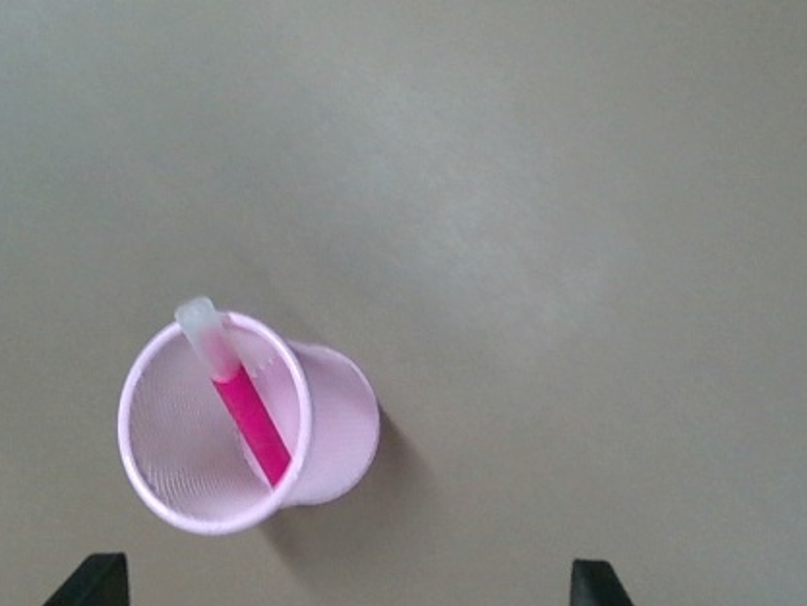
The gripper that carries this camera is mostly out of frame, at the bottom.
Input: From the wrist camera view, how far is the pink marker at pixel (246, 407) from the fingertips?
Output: approx. 174 millimetres
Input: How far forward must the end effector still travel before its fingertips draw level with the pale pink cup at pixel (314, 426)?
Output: approx. 129 millimetres
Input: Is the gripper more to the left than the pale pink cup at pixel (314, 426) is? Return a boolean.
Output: false
